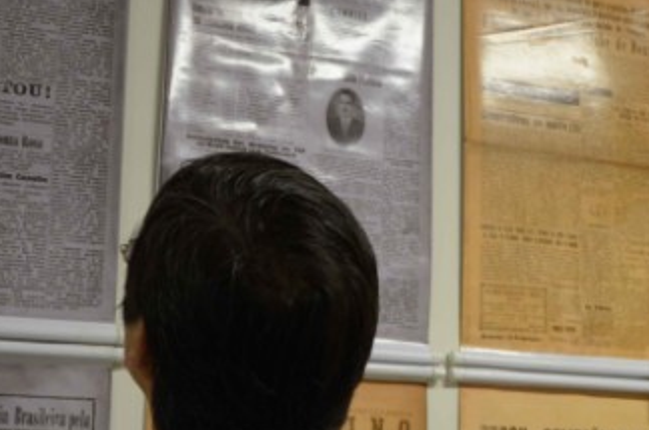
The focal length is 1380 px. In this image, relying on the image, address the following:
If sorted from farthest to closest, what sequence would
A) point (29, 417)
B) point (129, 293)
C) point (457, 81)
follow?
point (457, 81)
point (29, 417)
point (129, 293)

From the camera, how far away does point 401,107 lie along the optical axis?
210cm

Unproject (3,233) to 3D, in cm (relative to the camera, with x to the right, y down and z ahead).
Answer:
(-42, 2, 184)

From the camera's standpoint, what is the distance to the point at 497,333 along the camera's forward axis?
210 cm

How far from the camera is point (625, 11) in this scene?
2.30 m

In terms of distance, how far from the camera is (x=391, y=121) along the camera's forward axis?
2092mm

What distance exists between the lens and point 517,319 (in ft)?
6.95

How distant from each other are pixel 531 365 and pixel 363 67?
1.72ft

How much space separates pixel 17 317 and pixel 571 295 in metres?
0.86

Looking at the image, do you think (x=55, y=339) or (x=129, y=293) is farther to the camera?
(x=55, y=339)

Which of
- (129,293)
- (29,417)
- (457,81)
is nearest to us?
(129,293)

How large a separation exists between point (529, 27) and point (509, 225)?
1.09 ft

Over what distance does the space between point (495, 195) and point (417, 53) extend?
251 millimetres

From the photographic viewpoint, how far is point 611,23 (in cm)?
228

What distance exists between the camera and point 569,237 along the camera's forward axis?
7.14 feet

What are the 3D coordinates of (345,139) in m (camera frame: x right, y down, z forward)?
(0.03, -0.11, 2.05)

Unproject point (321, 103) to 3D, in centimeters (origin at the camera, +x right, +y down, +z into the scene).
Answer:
(0, -17, 205)

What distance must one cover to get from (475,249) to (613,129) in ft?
1.12

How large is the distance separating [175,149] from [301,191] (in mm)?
963

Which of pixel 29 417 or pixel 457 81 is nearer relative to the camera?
pixel 29 417

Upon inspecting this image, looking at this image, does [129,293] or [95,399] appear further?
[95,399]

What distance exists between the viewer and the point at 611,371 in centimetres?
215

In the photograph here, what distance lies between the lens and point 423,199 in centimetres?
209
